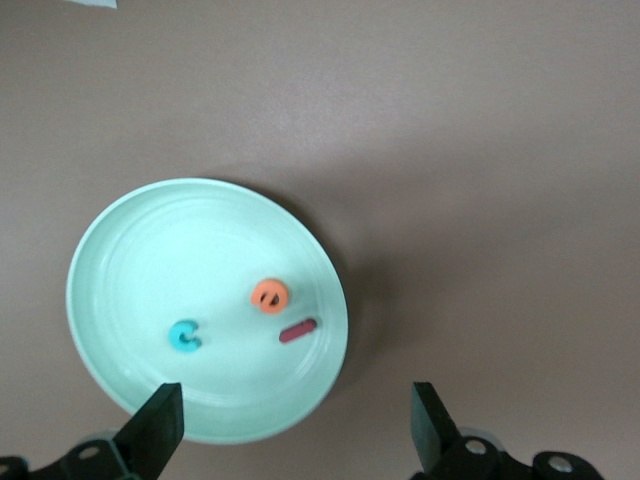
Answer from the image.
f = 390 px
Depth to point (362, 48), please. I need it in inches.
9.7 in from the camera.
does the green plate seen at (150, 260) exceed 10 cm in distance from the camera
yes
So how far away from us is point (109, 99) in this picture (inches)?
Roughly 10.3 in from the viewpoint.
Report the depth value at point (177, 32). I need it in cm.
The depth is 24.9 cm.
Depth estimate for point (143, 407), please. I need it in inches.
Maybe 5.0 in.
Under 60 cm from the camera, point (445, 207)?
yes
